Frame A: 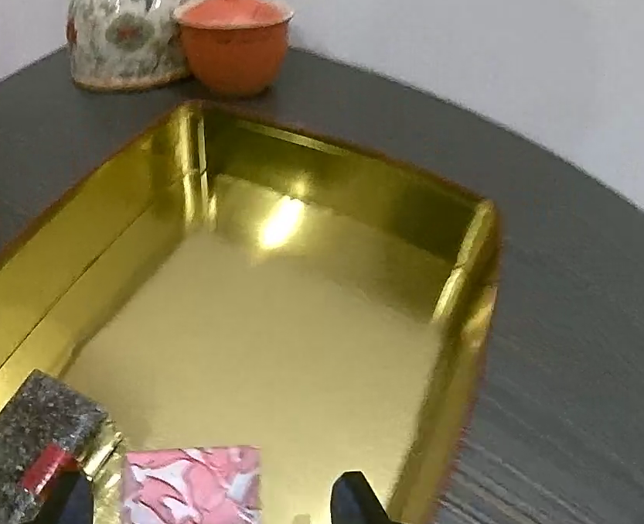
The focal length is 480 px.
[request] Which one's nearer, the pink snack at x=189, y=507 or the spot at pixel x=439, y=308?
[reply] pink snack at x=189, y=507
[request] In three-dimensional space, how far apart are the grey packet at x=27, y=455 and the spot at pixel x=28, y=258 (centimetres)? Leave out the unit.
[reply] 8.7
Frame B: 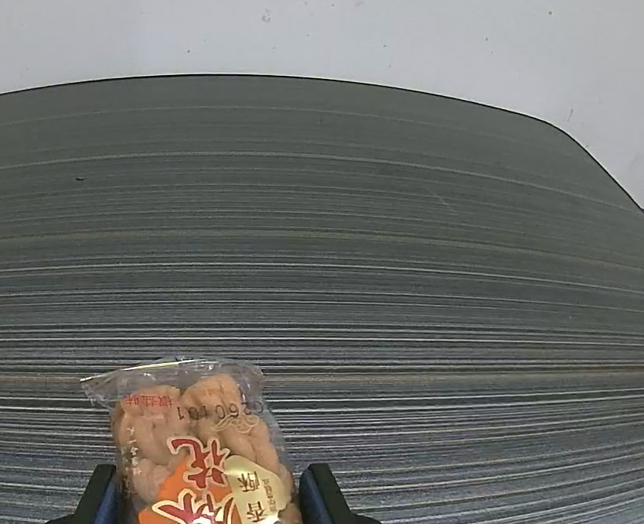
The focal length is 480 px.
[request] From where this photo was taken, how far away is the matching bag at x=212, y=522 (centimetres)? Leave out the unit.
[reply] 8.8
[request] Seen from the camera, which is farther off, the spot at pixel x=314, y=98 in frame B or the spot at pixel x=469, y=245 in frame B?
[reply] spot at pixel x=314, y=98 in frame B
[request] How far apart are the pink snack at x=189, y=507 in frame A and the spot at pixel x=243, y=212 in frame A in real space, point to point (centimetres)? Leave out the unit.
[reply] 16.5
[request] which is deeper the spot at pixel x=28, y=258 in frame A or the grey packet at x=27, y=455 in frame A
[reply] spot at pixel x=28, y=258 in frame A
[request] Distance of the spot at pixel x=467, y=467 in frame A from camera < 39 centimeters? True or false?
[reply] true
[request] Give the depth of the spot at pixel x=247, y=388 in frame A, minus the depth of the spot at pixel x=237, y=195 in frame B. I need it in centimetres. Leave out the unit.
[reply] -5.1
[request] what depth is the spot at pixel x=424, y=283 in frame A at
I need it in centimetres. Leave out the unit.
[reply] 23.9
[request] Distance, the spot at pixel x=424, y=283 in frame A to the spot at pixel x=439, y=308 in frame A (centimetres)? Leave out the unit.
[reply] 1.6
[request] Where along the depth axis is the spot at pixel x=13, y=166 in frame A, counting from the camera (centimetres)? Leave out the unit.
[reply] 28.3
